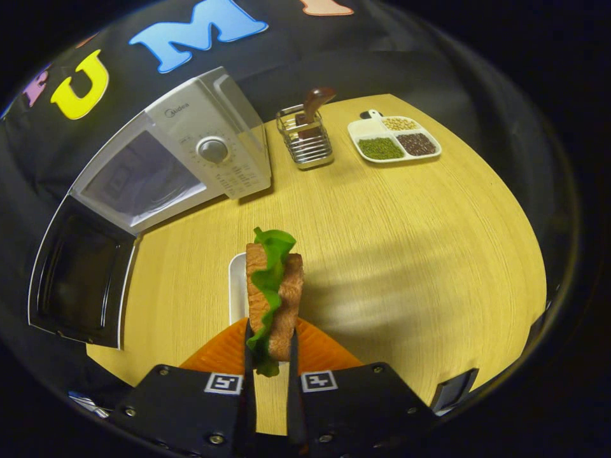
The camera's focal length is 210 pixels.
### Please report the distance between the lens and the spot at 224,88.
Options: 23.4 centimeters | 12.4 centimeters
23.4 centimeters

### Tell me how far into the scene the spot at 250,220 sits, measured from the camera.
Options: 67.2 centimeters | 16.0 centimeters | 7.8 centimeters | 32.8 centimeters
32.8 centimeters

### what depth is the spot at 391,336 at
Options: 38.4 centimeters | 3.9 centimeters | 8.4 centimeters | 18.0 centimeters
18.0 centimeters

### The spot at 433,268 is how far from the spot at 284,374?
Options: 12.8 centimeters | 22.6 centimeters | 7.3 centimeters
22.6 centimeters

### Work out which of the spot at 338,159 and the spot at 284,374 is closer to the camera.
Options: the spot at 284,374 | the spot at 338,159
the spot at 284,374

